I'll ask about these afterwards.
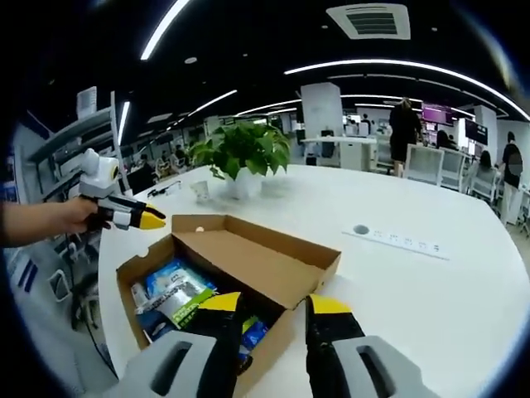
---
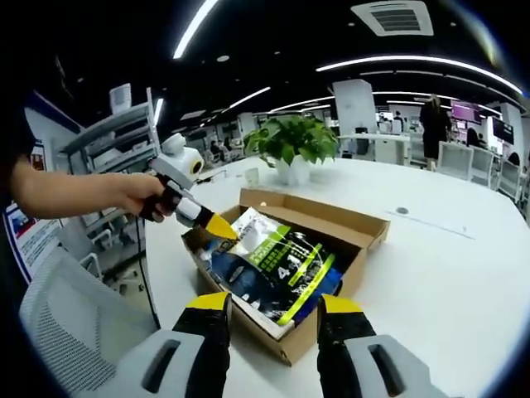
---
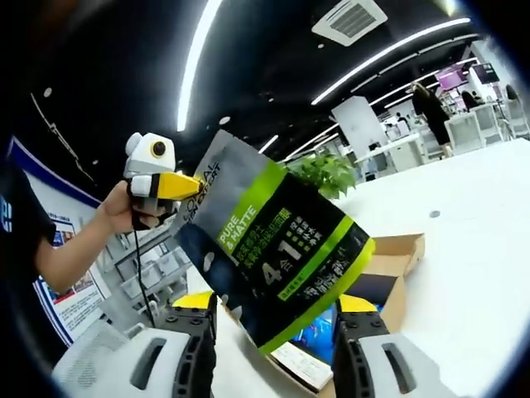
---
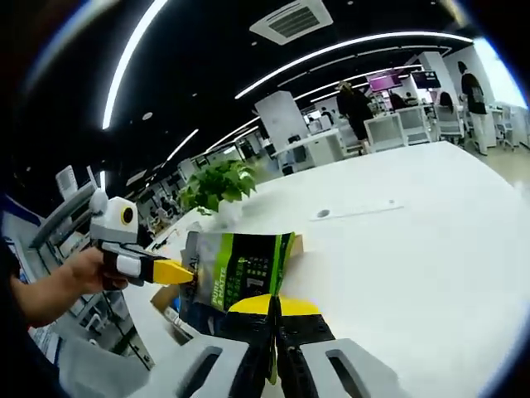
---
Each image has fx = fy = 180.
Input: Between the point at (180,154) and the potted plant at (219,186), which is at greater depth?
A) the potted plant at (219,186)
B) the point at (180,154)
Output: B
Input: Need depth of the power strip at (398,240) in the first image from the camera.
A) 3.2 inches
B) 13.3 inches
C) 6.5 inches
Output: B
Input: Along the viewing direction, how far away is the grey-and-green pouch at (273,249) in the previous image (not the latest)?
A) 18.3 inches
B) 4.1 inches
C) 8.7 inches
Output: B
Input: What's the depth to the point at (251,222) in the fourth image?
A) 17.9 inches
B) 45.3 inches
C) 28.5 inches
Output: C
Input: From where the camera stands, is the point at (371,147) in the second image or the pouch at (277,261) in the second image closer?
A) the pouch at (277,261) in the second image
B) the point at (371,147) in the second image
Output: A
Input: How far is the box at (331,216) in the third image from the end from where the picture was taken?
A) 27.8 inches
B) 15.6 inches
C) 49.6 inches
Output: B
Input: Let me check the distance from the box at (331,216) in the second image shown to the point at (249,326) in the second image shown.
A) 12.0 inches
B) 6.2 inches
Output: A
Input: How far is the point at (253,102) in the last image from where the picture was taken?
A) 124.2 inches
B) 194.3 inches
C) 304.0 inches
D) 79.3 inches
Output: B
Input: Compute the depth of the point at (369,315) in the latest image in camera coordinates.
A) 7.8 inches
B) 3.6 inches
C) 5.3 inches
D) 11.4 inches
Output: A
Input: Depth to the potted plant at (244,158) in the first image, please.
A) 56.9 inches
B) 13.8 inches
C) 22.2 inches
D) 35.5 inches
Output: C
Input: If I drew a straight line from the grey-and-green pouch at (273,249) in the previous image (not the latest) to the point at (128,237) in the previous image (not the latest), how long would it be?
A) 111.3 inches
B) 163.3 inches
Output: B
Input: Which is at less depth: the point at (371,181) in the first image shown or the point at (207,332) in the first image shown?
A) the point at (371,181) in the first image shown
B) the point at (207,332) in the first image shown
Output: B
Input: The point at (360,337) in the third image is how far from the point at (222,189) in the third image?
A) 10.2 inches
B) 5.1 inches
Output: B
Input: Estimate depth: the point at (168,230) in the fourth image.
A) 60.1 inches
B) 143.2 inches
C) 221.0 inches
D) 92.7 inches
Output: A
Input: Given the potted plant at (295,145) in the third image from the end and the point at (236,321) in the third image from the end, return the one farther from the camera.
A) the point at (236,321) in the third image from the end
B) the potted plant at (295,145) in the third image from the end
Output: B
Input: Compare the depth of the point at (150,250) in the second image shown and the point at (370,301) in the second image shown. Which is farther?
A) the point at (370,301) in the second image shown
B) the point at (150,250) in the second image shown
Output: B
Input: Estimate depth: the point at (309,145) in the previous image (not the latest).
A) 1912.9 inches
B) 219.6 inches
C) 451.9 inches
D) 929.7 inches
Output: B
